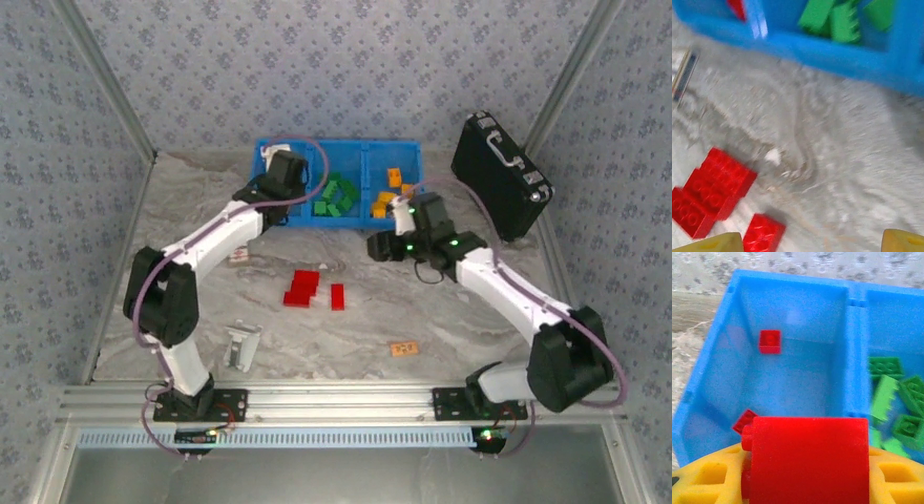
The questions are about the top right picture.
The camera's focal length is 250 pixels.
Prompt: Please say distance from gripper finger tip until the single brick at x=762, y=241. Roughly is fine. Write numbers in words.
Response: seventeen centimetres

